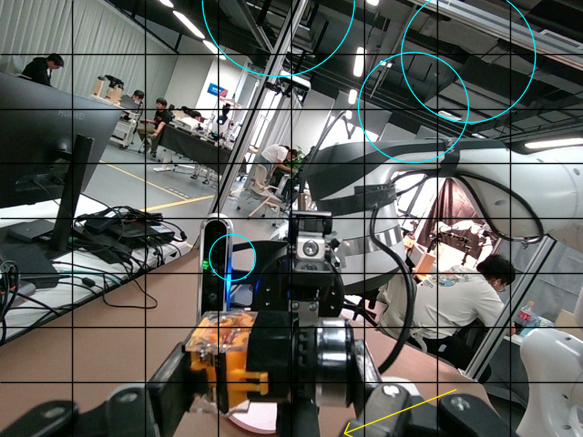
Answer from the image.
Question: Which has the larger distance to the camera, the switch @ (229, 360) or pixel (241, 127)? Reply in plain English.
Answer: Pixel (241, 127), I'd say.

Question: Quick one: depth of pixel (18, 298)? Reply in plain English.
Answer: Pixel (18, 298) sits about 724mm away.

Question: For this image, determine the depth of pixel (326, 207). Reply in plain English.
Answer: The camera is 406mm from pixel (326, 207).

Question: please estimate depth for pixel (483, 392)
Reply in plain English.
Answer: Its depth is about 1305mm.

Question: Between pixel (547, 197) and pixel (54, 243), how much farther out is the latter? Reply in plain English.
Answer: Pixel (54, 243) is 533mm farther back.

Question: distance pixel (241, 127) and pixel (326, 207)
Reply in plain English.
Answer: About 1004mm.

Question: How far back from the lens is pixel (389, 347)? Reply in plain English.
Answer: Pixel (389, 347) sits about 1347mm away.

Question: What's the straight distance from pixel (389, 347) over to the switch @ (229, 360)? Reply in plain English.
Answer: That's roughly 1344mm.

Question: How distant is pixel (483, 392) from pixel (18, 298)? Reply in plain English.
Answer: I get 1482mm.

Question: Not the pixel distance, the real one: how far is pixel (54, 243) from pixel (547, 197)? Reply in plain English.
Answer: They're about 1105mm apart.

